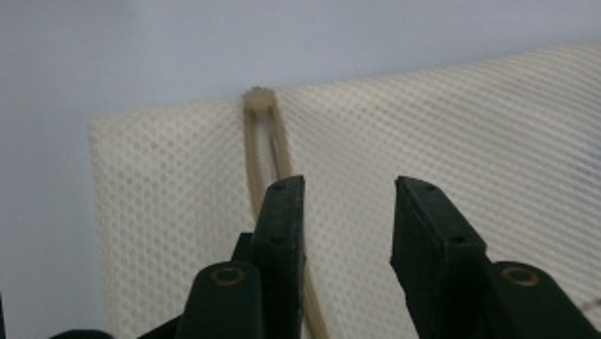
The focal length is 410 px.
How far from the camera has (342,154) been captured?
18.3 cm

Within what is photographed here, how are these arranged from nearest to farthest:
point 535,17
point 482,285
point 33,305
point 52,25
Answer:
point 482,285, point 33,305, point 52,25, point 535,17

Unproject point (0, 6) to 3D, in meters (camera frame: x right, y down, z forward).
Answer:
(-0.122, -0.067, 0.174)

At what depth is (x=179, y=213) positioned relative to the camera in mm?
165

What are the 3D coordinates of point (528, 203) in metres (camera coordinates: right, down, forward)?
(0.102, 0.015, 0.180)

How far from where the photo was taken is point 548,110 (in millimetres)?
185

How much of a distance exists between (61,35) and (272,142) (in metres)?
0.098

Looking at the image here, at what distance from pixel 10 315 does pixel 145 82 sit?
101 millimetres

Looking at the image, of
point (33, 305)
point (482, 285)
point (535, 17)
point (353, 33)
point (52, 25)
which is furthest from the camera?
point (535, 17)

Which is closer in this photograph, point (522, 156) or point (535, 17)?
point (522, 156)

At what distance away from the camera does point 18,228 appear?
0.515ft

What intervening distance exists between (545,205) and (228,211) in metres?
0.139

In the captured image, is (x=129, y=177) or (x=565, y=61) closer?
(x=129, y=177)

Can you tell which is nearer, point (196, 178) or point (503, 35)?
point (196, 178)

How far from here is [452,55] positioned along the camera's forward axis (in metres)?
0.208

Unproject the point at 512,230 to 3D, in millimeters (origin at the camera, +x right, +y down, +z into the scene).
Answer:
(94, 27, 178)

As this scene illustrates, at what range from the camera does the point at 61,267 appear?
15.6 cm

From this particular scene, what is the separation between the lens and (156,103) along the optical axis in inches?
6.90

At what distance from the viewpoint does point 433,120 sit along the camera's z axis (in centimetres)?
19.2

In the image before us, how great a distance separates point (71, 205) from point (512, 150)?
18.9 cm

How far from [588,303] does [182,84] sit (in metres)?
0.199

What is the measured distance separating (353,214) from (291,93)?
61 millimetres

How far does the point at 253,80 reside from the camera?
185mm
